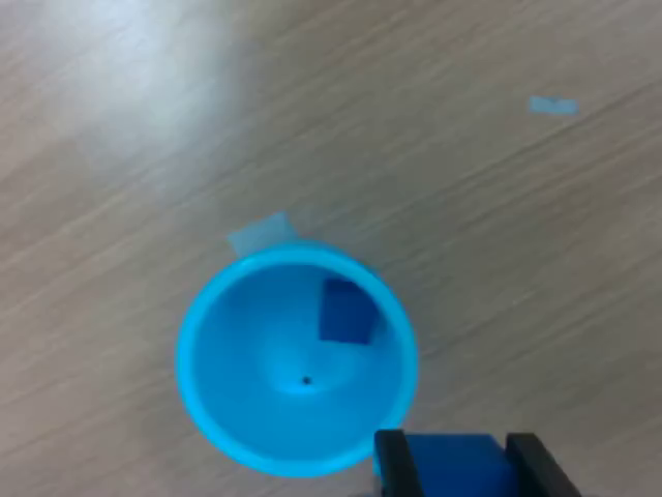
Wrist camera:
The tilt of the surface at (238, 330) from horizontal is 69°.
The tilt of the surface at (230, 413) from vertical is 4°.
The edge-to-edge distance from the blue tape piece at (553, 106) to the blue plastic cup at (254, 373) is 115mm.
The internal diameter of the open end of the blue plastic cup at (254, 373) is 92mm.
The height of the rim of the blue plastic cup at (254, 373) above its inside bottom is 74mm.
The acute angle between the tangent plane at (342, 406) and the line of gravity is 6°.
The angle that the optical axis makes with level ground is 80°.
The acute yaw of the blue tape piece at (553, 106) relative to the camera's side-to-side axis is 6°.
